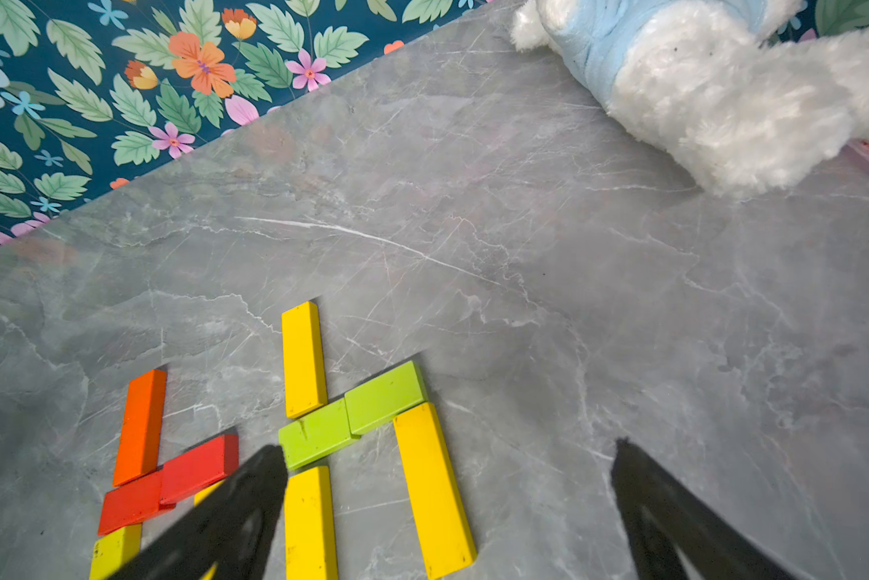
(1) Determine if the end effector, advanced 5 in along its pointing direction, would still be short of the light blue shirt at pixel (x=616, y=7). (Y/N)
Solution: Y
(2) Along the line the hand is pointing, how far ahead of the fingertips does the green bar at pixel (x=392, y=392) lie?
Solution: Around 12.6 cm
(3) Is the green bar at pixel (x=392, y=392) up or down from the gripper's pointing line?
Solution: Down
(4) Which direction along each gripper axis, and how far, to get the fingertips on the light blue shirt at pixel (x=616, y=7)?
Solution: 12.5 cm right, 13.7 cm up and 23.4 cm forward
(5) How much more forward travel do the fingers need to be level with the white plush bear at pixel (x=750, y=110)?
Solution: Around 13.1 cm
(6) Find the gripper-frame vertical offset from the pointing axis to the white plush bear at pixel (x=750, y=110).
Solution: 7.9 cm up
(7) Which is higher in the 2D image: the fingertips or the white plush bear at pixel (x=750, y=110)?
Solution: The white plush bear at pixel (x=750, y=110)
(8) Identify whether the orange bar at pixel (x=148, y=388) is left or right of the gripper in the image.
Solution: Left
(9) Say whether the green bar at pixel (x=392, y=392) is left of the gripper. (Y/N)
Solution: Y
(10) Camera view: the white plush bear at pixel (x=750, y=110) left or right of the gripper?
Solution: Right
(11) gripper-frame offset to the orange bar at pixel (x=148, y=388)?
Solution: 28.0 cm left, 15.0 cm down and 17.8 cm forward
